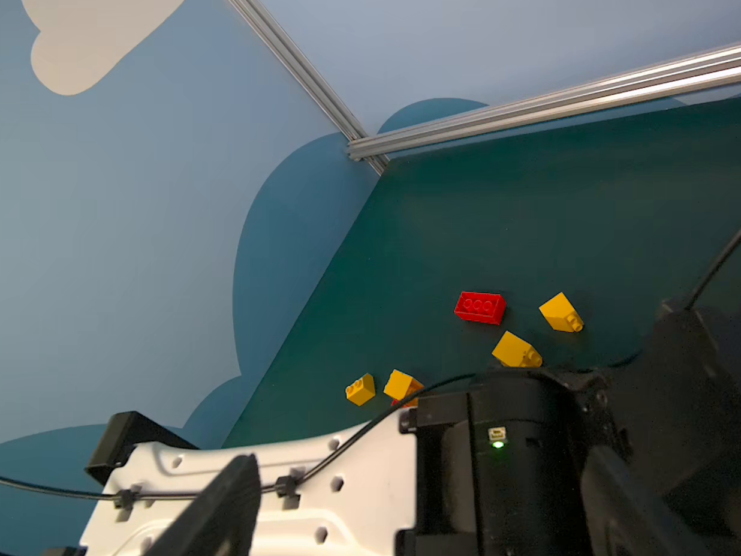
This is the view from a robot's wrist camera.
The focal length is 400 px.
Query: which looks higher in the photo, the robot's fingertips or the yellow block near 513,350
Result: the yellow block near 513,350
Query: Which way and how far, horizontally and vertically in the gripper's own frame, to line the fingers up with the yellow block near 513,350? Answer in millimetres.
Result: right by 128, down by 225
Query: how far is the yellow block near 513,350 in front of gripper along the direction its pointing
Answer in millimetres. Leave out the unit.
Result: 301
